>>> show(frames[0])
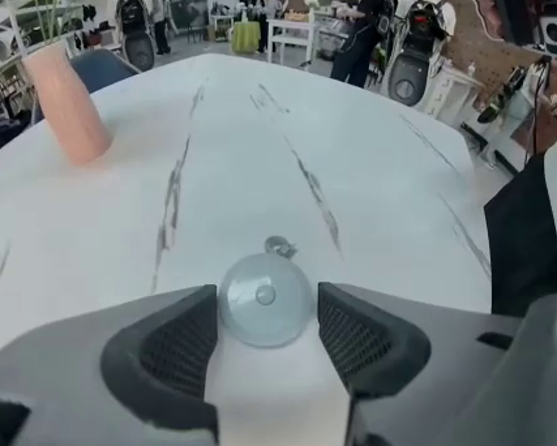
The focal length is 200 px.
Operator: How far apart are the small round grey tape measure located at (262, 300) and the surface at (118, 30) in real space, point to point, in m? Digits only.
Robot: 3.316
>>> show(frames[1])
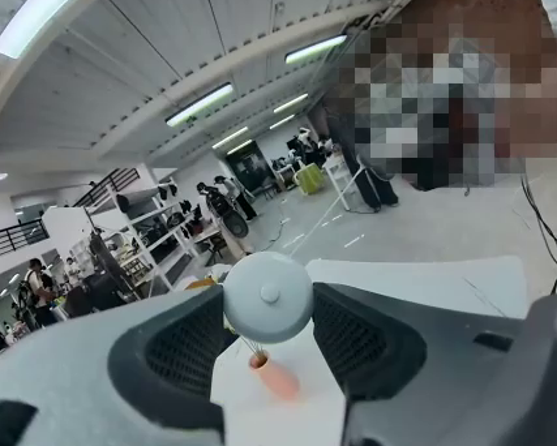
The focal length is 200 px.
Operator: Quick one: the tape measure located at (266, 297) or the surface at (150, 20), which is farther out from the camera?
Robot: surface at (150, 20)
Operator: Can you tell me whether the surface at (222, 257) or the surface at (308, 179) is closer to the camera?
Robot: surface at (222, 257)
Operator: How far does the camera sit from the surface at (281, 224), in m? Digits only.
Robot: 4.012
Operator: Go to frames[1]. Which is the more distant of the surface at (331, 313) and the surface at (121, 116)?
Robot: surface at (121, 116)
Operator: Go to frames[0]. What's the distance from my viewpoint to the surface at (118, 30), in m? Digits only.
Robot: 1.265
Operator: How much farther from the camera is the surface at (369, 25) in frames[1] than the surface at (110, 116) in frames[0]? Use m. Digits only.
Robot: 2.184
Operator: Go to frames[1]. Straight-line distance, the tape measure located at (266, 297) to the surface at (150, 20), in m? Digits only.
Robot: 2.283
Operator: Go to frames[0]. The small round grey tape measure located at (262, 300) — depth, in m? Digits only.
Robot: 0.099
